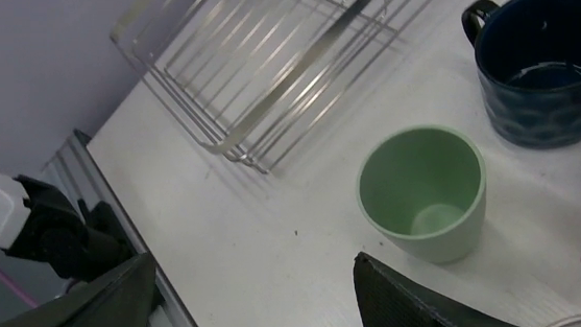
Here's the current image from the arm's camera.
Input: To set a sponge in the same half of the image as the matte mint green cup, should the robot put it in the right or left half? Return JSON.
Output: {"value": "right"}
Input: Tearing strips off a print of this image starting at its top, which of the glossy navy mug or the matte mint green cup is torn away first? Return JSON.
Output: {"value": "the glossy navy mug"}
Input: Leave the rightmost of the two items and take the other. Which one gets taken, the glossy navy mug or the matte mint green cup? Return JSON.
Output: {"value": "the matte mint green cup"}
Input: Which edge of the glossy navy mug, left or right as the camera sees it, should a person grab to hold it at the end nearest the gripper? Return JSON.
Output: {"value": "left"}
